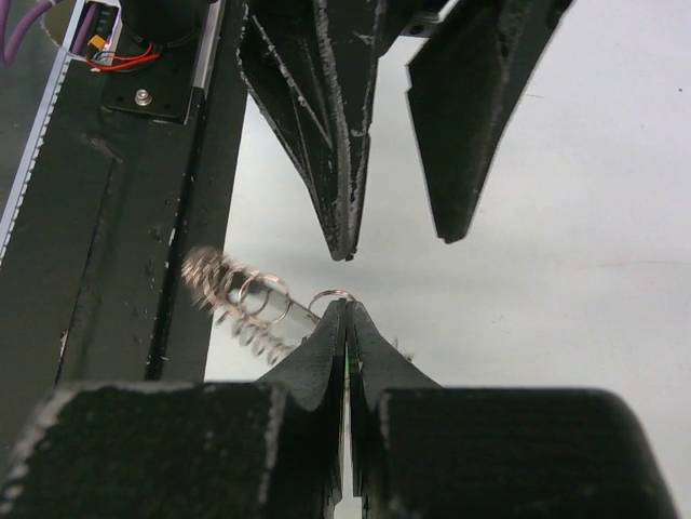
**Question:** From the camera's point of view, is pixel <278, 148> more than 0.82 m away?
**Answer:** no

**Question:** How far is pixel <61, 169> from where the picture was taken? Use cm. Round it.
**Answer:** ~34 cm

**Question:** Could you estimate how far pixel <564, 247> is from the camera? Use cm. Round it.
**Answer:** ~43 cm

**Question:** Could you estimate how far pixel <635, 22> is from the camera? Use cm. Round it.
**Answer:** ~56 cm

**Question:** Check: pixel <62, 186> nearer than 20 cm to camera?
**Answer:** no

